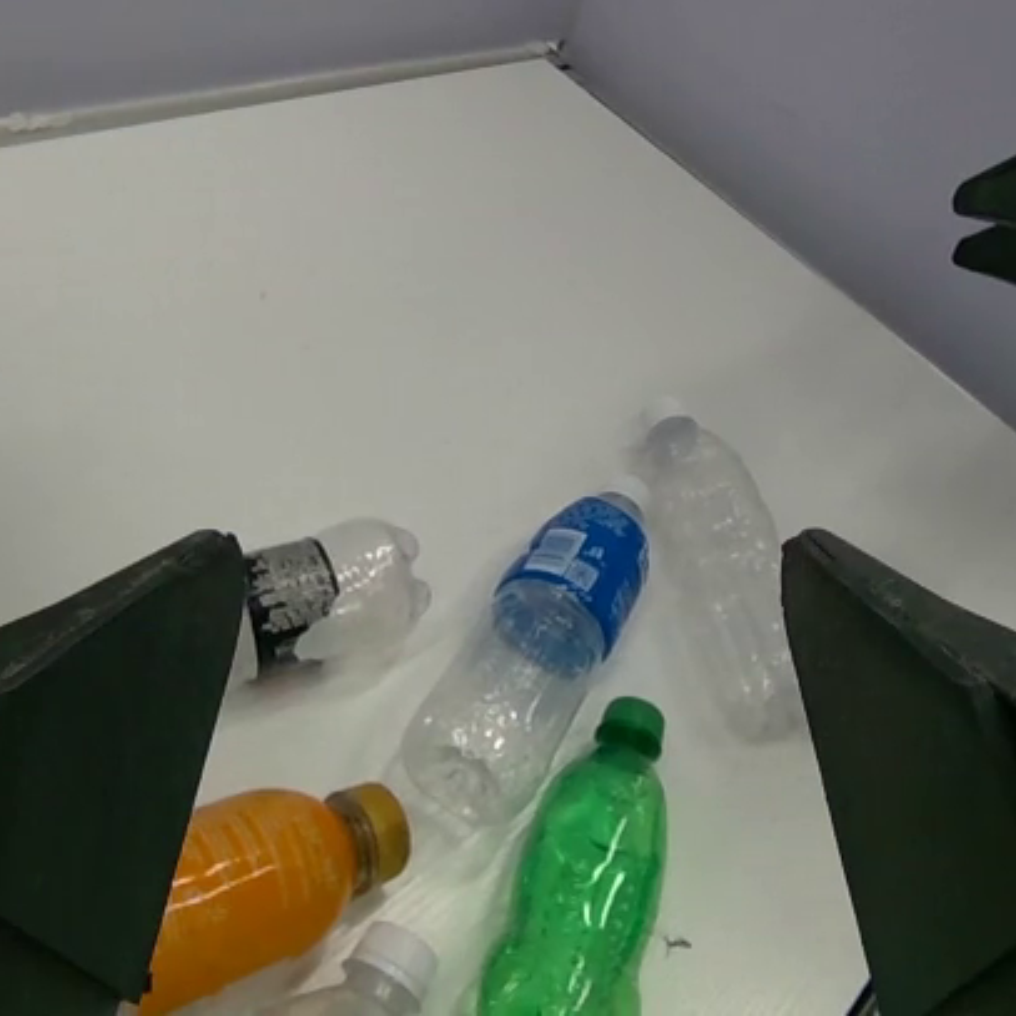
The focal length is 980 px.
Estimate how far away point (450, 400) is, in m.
0.60
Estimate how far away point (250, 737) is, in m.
0.43
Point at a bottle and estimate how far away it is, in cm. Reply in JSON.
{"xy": [567, 954], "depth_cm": 36.0}
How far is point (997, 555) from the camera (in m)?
0.67
